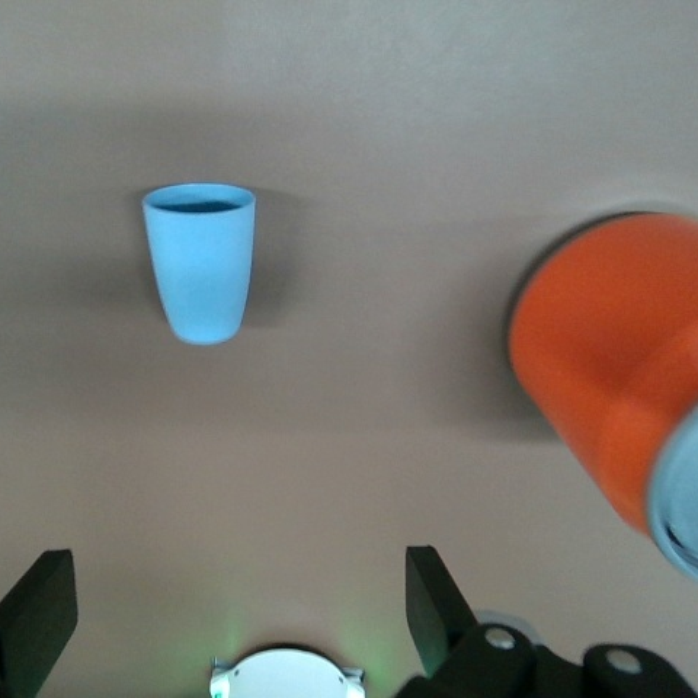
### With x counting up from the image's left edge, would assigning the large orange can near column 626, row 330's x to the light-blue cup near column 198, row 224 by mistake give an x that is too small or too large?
too large

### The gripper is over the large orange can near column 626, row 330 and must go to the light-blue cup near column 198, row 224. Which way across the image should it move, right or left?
left

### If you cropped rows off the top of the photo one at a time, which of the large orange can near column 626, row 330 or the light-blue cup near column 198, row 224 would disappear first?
the light-blue cup

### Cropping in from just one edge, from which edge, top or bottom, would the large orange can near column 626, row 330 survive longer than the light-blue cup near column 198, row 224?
top

